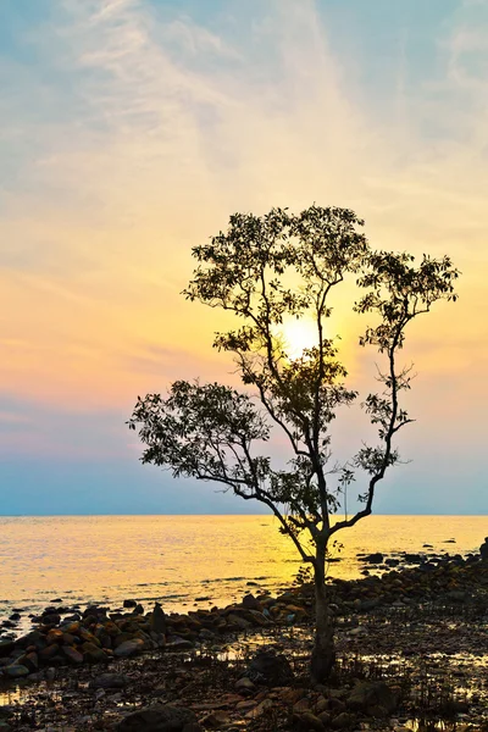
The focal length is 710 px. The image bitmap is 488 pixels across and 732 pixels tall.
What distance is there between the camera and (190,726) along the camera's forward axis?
53.8 feet

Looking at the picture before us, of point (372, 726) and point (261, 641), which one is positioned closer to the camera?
point (372, 726)

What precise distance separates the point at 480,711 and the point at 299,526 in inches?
267

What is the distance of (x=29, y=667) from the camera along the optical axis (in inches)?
1091

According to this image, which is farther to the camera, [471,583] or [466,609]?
[471,583]

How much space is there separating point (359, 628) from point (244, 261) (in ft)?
67.2

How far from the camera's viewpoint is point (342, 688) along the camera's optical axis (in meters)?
20.0

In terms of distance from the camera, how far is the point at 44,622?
43406 millimetres

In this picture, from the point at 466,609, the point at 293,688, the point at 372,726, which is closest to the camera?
the point at 372,726

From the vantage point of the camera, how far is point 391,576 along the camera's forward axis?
59031 mm

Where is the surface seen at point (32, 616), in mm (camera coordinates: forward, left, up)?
(48156, 14417, -17076)

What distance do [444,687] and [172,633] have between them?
17393mm

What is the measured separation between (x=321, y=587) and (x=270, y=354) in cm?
737

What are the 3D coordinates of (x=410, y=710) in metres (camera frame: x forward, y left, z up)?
(17.92, -4.22, -8.74)

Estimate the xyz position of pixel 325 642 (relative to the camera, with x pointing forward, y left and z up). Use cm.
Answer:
(2086, -239, -815)

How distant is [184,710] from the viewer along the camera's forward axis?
57.3ft

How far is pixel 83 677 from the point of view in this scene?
26.2 metres

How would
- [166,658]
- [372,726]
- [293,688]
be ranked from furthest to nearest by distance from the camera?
[166,658]
[293,688]
[372,726]

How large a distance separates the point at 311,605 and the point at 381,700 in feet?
88.1

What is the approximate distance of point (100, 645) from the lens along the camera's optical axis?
102 feet

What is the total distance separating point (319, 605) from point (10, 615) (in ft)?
116

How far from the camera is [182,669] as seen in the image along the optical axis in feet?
84.2

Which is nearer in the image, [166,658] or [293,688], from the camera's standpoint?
[293,688]
